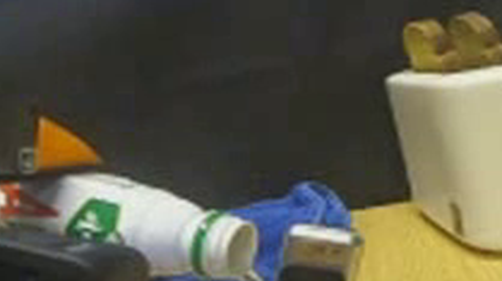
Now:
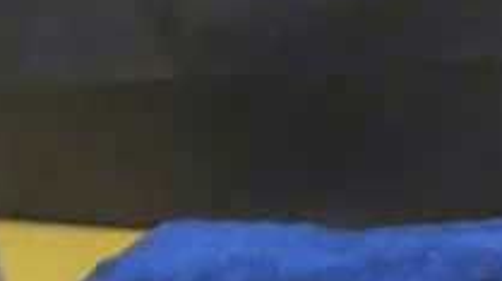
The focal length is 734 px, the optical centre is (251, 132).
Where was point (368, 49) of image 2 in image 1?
[114, 81]
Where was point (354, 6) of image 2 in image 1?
[96, 48]
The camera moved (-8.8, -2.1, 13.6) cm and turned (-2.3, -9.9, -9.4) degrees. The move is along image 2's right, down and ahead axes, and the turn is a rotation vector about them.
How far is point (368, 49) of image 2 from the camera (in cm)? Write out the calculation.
In image 1: (114, 81)
Lens distortion: too large to triangulate
Depth ~ 55.0 cm
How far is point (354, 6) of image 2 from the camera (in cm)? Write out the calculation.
In image 1: (96, 48)
Lens distortion: too large to triangulate
Depth ~ 54.6 cm
